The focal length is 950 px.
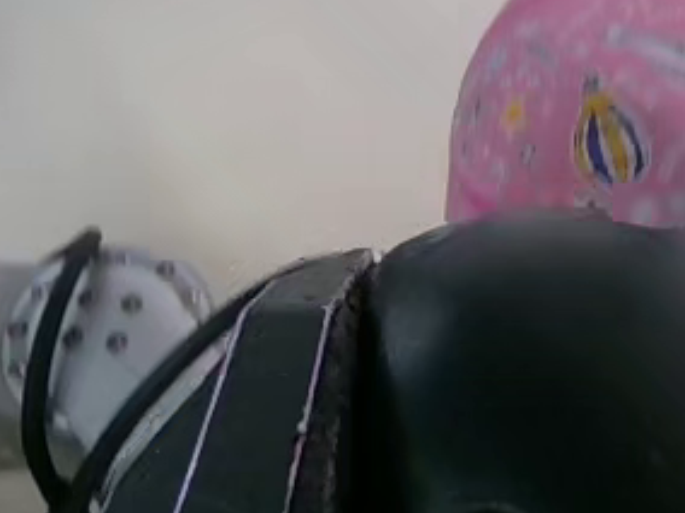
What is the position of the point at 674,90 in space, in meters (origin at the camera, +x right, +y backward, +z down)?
(0.079, -0.214, -0.040)

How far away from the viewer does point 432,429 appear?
0.07m

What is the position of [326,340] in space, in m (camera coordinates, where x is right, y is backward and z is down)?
(-0.001, -0.073, 0.006)

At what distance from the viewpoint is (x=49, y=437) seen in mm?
259

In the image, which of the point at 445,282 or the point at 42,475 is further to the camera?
the point at 42,475

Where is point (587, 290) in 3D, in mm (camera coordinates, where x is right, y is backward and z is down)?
(19, -72, 3)

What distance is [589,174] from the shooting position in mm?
228

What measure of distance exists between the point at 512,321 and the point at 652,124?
0.530ft

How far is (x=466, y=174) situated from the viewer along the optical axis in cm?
26.9

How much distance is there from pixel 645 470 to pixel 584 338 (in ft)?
0.04

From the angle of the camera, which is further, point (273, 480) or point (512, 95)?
point (512, 95)

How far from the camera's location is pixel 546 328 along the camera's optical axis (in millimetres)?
70

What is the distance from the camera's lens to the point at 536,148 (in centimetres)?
24.0

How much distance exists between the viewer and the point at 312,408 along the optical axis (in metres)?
0.07

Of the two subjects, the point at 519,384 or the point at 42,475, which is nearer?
the point at 519,384

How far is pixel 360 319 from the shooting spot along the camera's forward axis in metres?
0.08

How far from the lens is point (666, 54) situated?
0.22 meters

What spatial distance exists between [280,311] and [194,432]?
0.01 metres

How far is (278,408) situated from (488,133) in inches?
7.94

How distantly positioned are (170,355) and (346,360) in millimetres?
178
